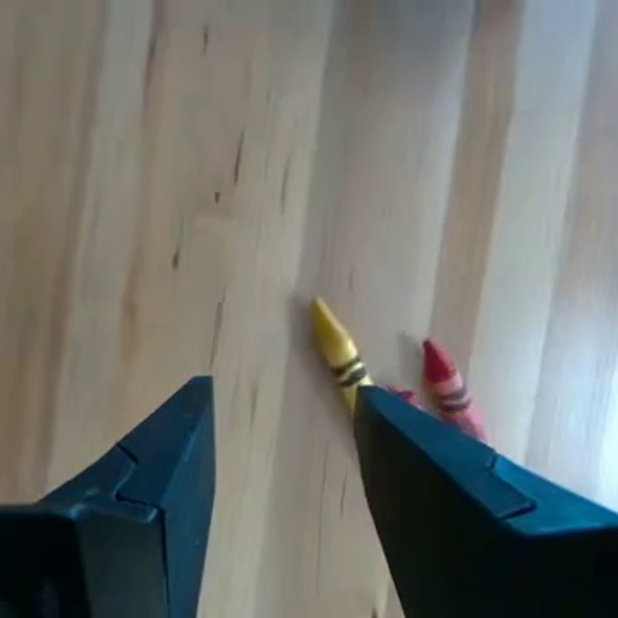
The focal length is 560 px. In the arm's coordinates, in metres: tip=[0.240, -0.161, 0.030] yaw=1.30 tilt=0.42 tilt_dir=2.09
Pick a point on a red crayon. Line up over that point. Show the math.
Red crayon: pixel (452, 400)
Spot straight below the gripper: (241, 369)
Error right in the picture ≈ 0.065 m
Error up in the picture ≈ -0.012 m
Picture right, in the arm's axes = (cos(yaw), sin(yaw)) = (cos(1.30), sin(1.30)) = (0.267, 0.964)
Picture up, in the arm's axes = (-sin(yaw), cos(yaw)) = (-0.964, 0.267)
Move = error right × picture right + error up × picture up = 0.065 × (0.267, 0.964) + (-0.012) × (-0.964, 0.267) = (0.029, 0.059) m
Goal = tip + move = (0.240, -0.161) + (0.029, 0.059) = (0.269, -0.102) m
Distance to move = √(0.029² + 0.059²) = 0.066 m
Lined up before moving (within 0.02 m)? 0.066 ≥ 0.02, so no
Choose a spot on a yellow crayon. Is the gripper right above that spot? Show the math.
Yellow crayon: pixel (333, 340)
Spot straight below the gripper: (241, 369)
Error right in the picture ≈ 0.025 m
Error up in the picture ≈ 0.007 m
Picture right, in the arm's axes = (cos(yaw), sin(yaw)) = (cos(1.30), sin(1.30)) = (0.267, 0.964)
Picture up, in the arm's axes = (-sin(yaw), cos(yaw)) = (-0.964, 0.267)
Move = error right × picture right + error up × picture up = 0.025 × (0.267, 0.964) + 0.007 × (-0.964, 0.267) = (0.000, 0.026) m
Goal = tip + move = (0.240, -0.161) + (0.000, 0.026) = (0.240, -0.135) m
Distance to move = √(0.000² + 0.026²) = 0.026 m
Lined up (within 0.02 m)? 0.026 ≥ 0.02, so no
